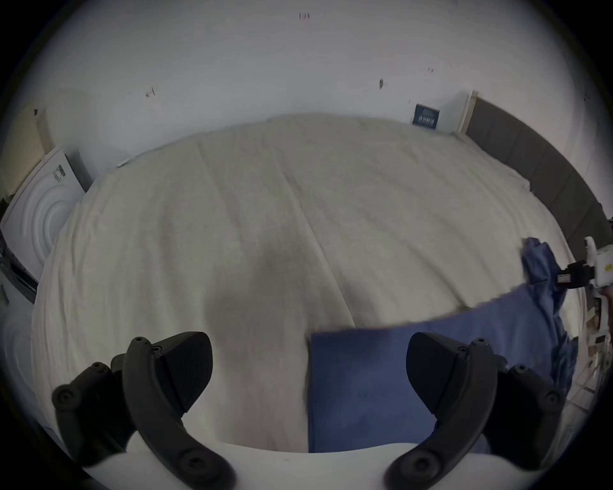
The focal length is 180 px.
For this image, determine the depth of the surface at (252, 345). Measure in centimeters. 13 cm
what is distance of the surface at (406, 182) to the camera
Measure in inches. 11 in
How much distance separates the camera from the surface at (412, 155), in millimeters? 374 mm
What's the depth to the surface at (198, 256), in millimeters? 185 mm
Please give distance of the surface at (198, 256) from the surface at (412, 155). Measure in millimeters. 497 mm
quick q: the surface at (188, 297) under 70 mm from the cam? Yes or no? no
